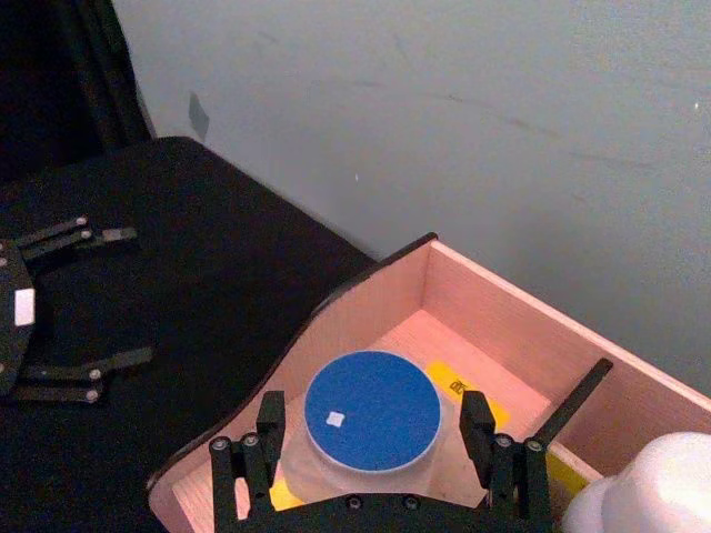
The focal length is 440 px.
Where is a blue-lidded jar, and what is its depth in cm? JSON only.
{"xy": [371, 413], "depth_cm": 16.3}
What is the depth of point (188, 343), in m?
0.374
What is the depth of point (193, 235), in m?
0.490
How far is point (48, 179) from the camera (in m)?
0.584
